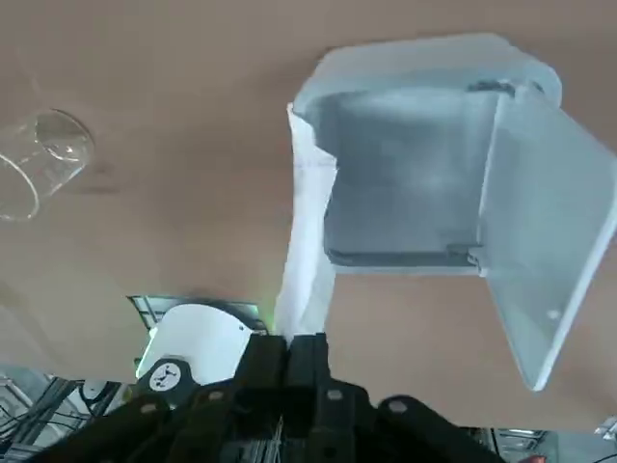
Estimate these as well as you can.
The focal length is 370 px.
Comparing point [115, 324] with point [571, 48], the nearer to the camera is point [571, 48].
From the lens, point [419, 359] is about 54.6 centimeters away.
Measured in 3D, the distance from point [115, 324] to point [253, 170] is 40.8 centimeters.
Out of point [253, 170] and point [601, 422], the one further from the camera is point [601, 422].
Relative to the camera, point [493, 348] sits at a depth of 50.7 centimeters.
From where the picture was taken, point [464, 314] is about 47.7 centimeters away.
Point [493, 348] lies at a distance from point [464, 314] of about 8.1 centimeters.
